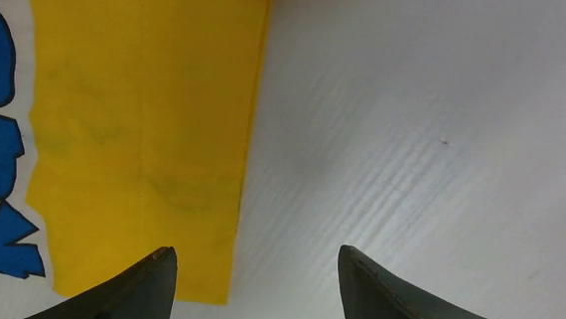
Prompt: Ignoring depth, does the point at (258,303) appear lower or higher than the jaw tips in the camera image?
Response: lower

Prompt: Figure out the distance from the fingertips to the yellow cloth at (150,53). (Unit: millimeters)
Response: 91

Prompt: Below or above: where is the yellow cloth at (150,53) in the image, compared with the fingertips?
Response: above

